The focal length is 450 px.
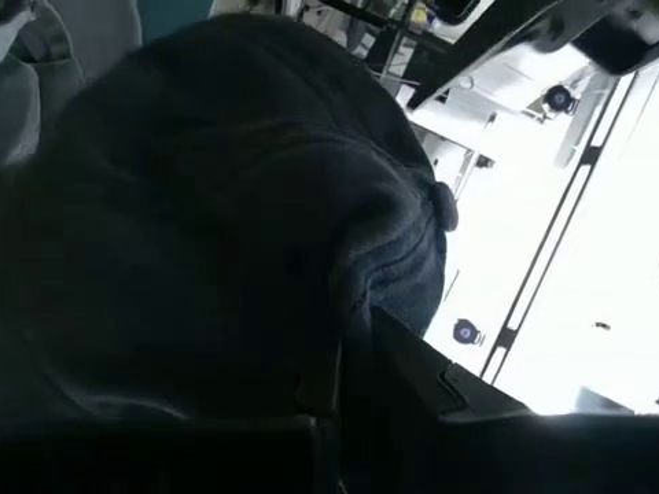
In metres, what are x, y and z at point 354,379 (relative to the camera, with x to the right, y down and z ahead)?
(0.005, 0.027, 0.091)

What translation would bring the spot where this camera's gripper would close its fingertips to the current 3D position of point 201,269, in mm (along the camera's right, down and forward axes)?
(-39, -13, 5)

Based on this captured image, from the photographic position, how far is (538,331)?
117.46 inches

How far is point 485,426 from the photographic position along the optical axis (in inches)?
1.78

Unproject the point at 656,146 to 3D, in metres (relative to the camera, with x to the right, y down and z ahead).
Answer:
(1.931, -0.596, 2.681)

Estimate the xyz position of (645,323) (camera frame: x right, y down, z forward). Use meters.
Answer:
(1.843, 0.446, 2.645)

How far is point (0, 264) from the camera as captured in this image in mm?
123

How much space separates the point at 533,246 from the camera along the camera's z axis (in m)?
3.097

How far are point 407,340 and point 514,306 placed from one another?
325.9 centimetres

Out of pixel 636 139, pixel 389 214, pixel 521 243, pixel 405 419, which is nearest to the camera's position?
pixel 405 419

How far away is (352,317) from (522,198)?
338.3 centimetres

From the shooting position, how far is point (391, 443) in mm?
75

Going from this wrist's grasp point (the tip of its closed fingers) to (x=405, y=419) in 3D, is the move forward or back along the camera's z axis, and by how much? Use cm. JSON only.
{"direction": "back", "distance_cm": 4.2}

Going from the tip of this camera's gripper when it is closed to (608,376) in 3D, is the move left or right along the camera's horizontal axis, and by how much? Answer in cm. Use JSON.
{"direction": "right", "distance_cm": 168.5}

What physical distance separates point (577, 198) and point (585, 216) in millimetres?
135

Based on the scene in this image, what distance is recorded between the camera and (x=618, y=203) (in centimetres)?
276.9

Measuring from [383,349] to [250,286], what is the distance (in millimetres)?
44

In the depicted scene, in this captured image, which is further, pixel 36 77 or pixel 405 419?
pixel 36 77

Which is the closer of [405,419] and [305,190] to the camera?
[405,419]

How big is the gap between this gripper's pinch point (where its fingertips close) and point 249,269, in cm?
2.9

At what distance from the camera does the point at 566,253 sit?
9.565 ft

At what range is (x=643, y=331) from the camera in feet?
8.706

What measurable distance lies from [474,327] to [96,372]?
3.370m

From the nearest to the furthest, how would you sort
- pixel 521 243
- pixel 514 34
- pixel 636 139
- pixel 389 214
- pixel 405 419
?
pixel 405 419, pixel 389 214, pixel 514 34, pixel 636 139, pixel 521 243

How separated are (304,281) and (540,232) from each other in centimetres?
330.2

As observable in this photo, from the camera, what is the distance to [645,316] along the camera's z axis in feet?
8.687

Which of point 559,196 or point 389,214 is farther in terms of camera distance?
point 559,196
